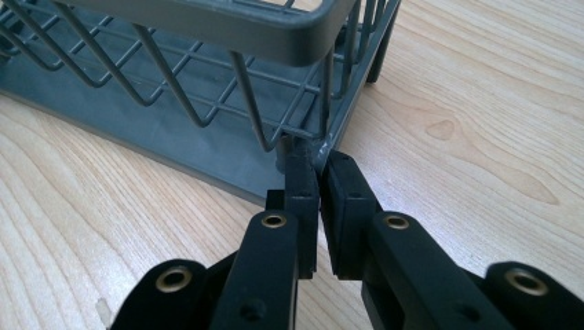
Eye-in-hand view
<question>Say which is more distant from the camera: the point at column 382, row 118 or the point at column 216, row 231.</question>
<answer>the point at column 382, row 118</answer>
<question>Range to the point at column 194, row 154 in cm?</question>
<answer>roughly 14.3 centimetres</answer>
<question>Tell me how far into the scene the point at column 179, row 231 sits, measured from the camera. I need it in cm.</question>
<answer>roughly 14.0 centimetres</answer>
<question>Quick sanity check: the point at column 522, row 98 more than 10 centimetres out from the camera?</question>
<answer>yes</answer>
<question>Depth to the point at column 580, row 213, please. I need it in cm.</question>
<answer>roughly 13.2 centimetres</answer>
